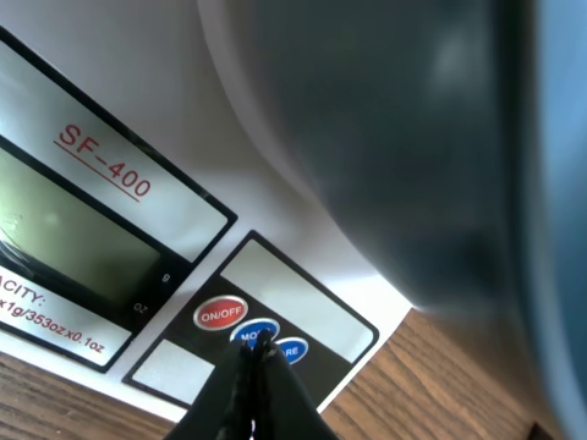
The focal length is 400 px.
How far off is point column 104, row 400 from whoever took this picture? Answer: 12.1 cm
Measure the straight-line distance from point column 306, row 194 to point column 47, row 150. Answer: 6.4 cm
Please verify whether the lens is less than 14 cm from point column 75, row 138. Answer yes or no. Answer: yes
Point column 306, row 194 and point column 440, row 390: how much farther off is the second one? Answer: 10.1 cm
Report the point-to-point distance between point column 75, row 138 and point column 104, row 400. Answer: 8.6 cm
